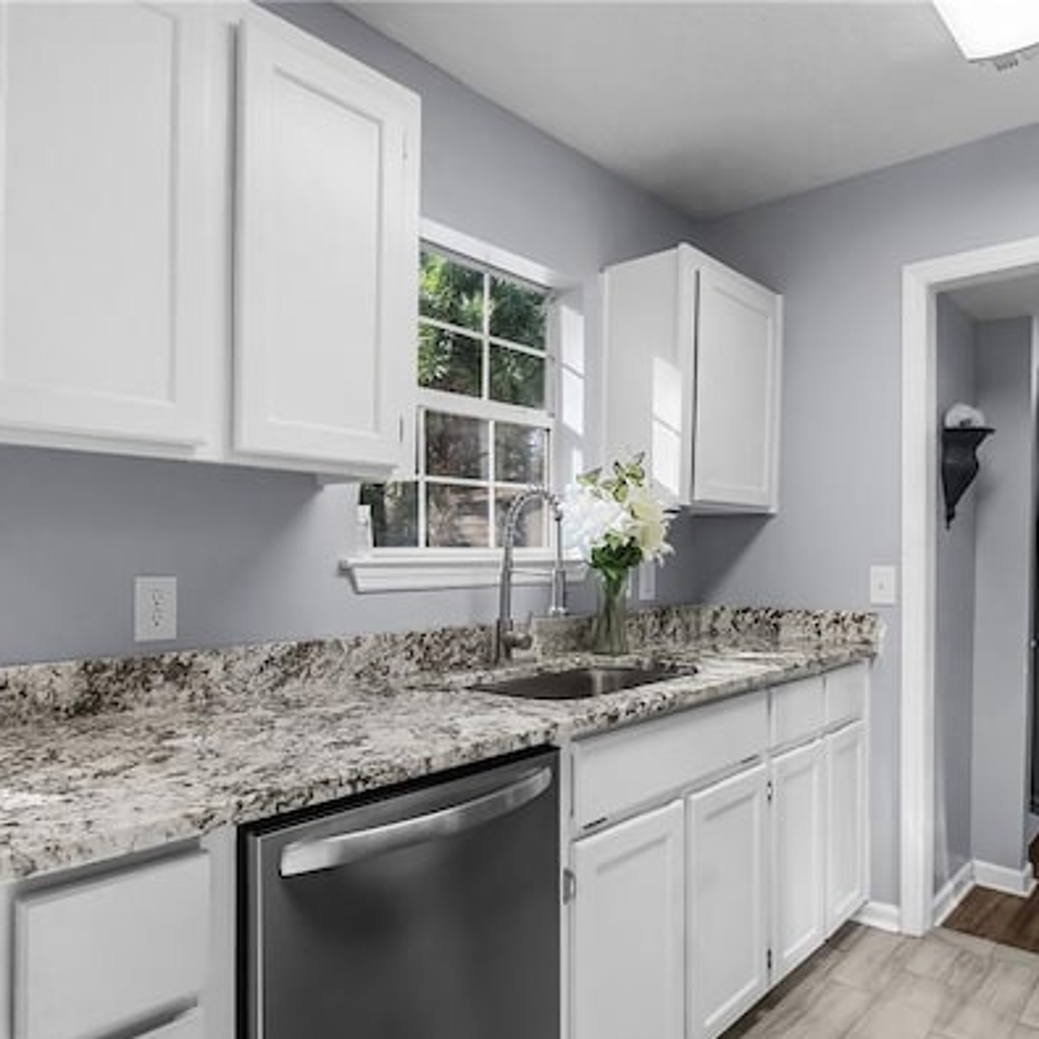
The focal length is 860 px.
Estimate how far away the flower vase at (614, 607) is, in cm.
250.4
